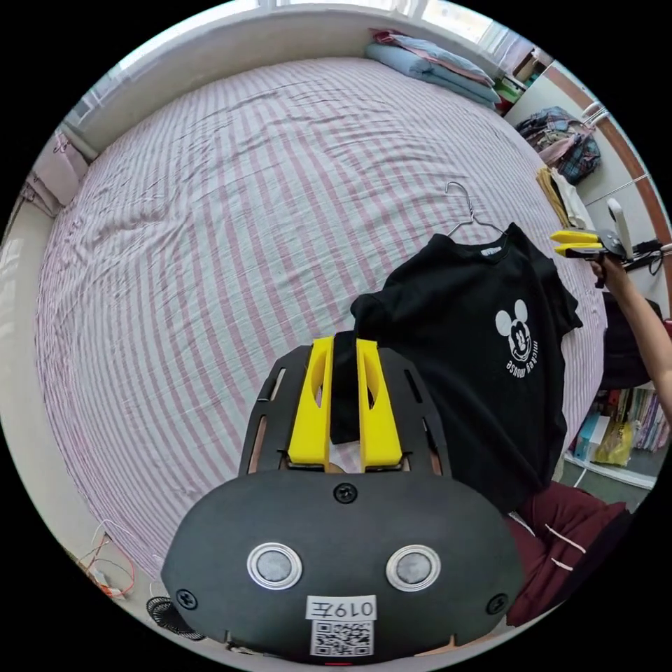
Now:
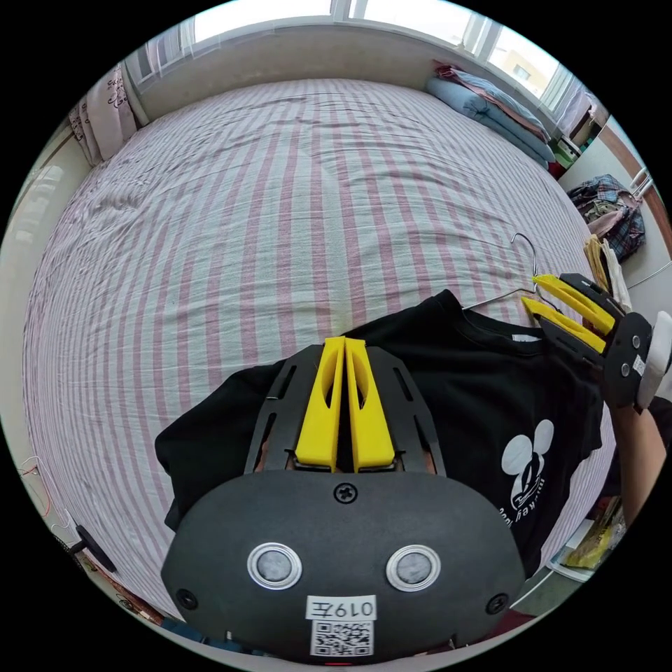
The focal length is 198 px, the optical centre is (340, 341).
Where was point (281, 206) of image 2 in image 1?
[329, 196]
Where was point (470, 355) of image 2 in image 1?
[465, 265]
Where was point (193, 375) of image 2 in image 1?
[318, 314]
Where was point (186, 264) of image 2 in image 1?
[276, 245]
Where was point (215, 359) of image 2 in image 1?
[331, 298]
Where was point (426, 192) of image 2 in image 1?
[413, 169]
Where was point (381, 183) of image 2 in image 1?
[384, 169]
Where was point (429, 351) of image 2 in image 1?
[443, 266]
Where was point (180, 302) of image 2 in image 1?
[285, 271]
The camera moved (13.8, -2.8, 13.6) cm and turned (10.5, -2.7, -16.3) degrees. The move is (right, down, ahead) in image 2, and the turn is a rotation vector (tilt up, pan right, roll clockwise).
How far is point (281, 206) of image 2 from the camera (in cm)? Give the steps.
Same point in image 1: (329, 196)
Lens distortion: too large to triangulate
Estimated depth ~ 21.1 cm
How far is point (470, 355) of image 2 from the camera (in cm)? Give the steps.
Same point in image 1: (465, 265)
Lens distortion: too large to triangulate
Estimated depth ~ 19.2 cm
